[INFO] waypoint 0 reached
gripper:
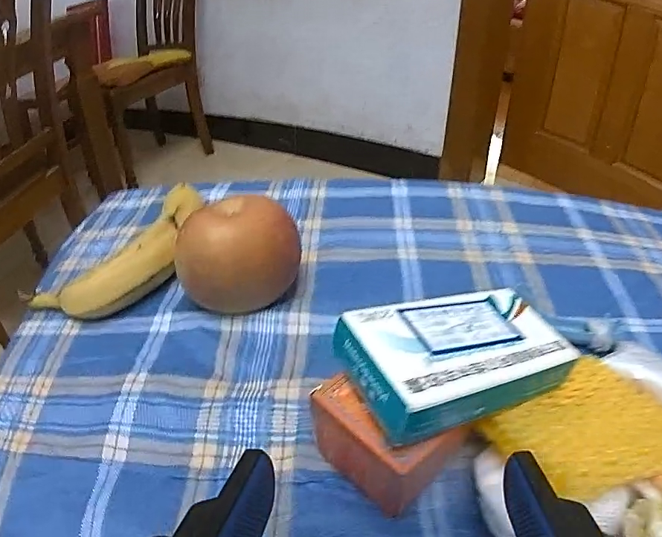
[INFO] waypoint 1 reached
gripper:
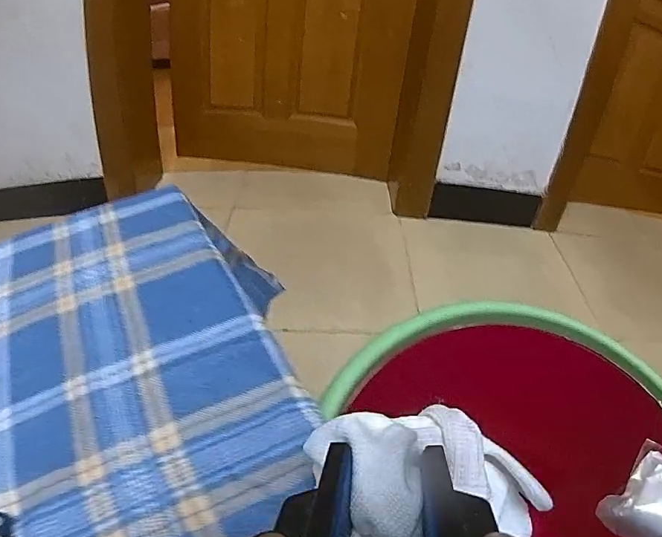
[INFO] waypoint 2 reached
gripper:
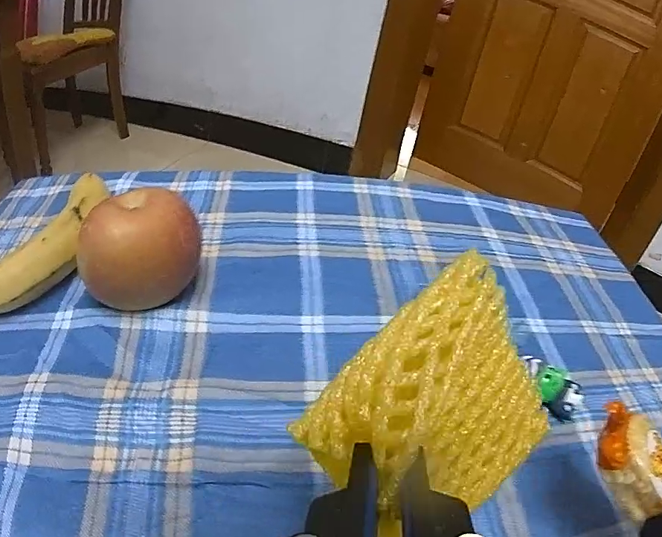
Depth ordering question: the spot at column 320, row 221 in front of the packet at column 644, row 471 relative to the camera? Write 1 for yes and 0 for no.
0
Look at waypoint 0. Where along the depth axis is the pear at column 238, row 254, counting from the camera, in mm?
234 mm
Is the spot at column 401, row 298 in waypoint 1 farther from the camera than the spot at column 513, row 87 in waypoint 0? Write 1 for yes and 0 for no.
0
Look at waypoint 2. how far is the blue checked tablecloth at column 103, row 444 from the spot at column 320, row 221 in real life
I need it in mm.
218 mm
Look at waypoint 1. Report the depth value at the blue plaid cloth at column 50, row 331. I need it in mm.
223 mm
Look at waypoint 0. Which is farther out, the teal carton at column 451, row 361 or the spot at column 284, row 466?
the spot at column 284, row 466
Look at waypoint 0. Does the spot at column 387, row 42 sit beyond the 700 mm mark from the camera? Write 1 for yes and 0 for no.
1
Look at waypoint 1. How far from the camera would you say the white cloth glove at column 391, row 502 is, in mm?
102 mm
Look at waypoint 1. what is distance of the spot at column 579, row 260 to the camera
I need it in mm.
1266 mm
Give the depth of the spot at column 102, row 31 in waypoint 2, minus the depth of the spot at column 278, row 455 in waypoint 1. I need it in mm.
1189 mm
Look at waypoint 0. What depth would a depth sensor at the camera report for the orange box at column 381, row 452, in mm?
147 mm
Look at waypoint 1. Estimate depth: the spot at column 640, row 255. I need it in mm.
1340 mm
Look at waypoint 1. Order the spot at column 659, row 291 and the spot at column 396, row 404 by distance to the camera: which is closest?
the spot at column 396, row 404
